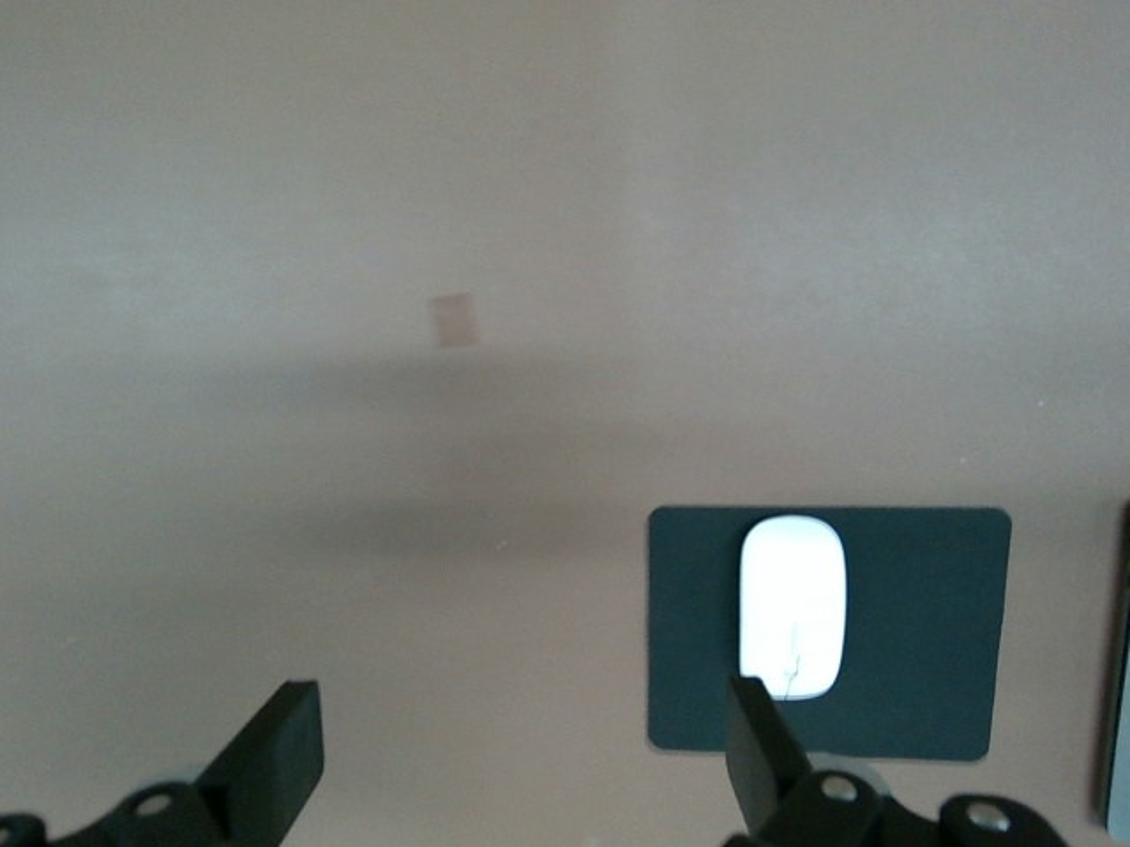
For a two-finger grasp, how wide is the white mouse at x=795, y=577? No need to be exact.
6 centimetres.
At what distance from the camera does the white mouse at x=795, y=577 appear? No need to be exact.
40 centimetres.
